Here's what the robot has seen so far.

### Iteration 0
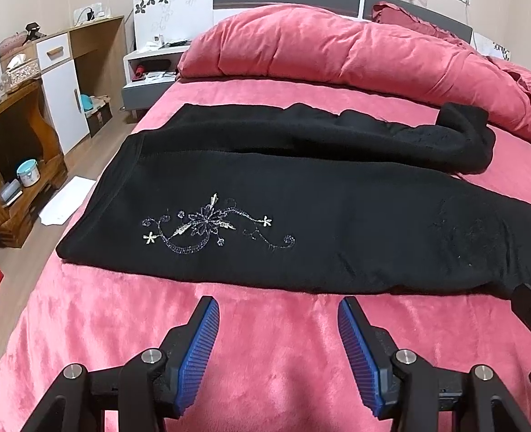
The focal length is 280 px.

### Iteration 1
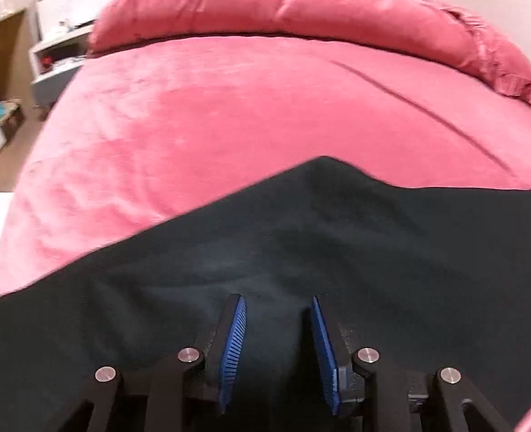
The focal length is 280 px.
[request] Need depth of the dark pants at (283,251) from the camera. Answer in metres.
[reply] Approximately 0.155 m.
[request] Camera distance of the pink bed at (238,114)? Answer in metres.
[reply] Approximately 0.300 m.
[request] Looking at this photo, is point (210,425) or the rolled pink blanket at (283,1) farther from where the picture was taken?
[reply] The rolled pink blanket at (283,1).
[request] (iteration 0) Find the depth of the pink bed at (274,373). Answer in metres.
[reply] Approximately 0.185 m.
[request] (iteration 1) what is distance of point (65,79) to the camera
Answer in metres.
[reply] Approximately 1.055 m.
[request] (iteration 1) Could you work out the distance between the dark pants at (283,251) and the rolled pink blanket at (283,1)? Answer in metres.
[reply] Approximately 0.608 m.
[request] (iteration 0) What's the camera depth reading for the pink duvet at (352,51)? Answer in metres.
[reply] Approximately 0.596 m.
